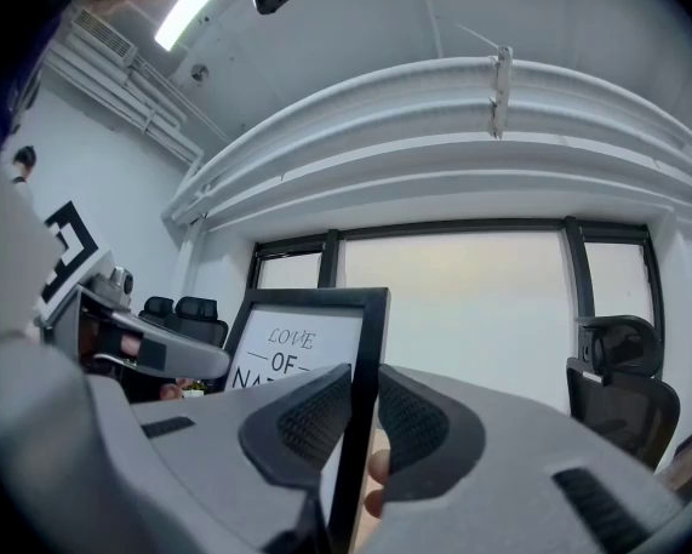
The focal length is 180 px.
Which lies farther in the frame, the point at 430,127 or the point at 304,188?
the point at 304,188

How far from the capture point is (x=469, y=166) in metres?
0.763

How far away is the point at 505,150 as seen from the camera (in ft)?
2.058

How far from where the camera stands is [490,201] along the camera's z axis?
2.495 ft

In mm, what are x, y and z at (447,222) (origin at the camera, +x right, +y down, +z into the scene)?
(643, -351, 1028)

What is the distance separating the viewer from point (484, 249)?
36.97 inches

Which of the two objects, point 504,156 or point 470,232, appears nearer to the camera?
point 504,156

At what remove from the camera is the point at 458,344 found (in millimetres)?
889

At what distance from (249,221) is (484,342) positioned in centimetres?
199.4

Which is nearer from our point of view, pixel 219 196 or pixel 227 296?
pixel 219 196

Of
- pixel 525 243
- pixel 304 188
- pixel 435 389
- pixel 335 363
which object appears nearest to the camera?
pixel 435 389

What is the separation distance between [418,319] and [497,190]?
0.835 metres

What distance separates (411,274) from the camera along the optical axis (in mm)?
1120

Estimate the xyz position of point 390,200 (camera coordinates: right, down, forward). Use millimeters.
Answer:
(238, -417, 927)

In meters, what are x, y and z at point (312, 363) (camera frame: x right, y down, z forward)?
(-0.026, 0.063, 0.126)

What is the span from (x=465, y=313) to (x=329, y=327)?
41.88 inches

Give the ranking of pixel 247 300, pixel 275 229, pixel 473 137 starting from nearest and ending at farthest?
pixel 247 300
pixel 473 137
pixel 275 229

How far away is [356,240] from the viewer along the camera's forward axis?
53.70 inches

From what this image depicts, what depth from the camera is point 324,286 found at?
4.191 ft

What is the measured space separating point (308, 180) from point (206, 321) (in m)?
1.296

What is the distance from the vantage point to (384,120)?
661 mm

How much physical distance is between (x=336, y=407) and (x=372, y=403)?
26mm

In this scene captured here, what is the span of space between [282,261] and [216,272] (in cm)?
70.1
